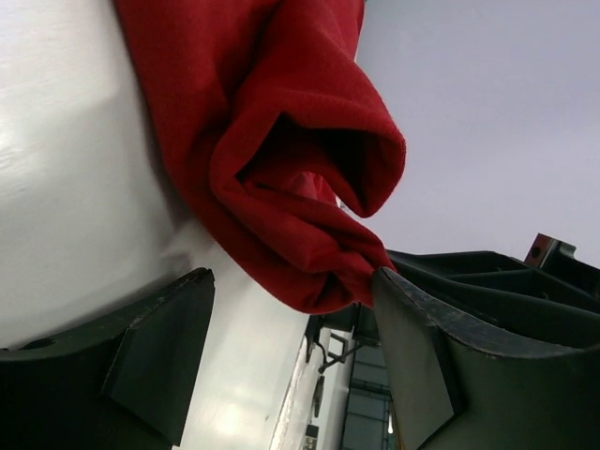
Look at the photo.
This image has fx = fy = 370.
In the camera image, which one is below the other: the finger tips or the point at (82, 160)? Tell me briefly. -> In the camera image, the finger tips are below the point at (82, 160).
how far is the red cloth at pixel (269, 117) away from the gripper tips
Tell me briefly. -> Around 67 mm, I'd say.
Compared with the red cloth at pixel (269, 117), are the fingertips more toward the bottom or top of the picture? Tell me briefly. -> The fingertips are nearer the bottom of the picture than the red cloth at pixel (269, 117).
